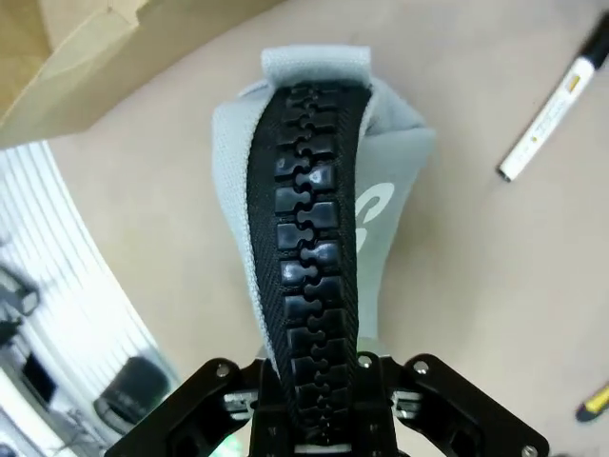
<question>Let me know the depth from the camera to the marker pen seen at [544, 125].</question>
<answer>0.147 metres</answer>
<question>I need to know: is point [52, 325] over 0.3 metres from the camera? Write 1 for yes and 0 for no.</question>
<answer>1</answer>
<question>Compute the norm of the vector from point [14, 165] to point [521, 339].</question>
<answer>0.618 metres</answer>
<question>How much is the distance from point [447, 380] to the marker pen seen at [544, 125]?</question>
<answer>0.145 metres</answer>
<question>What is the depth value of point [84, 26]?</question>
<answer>0.091 metres</answer>
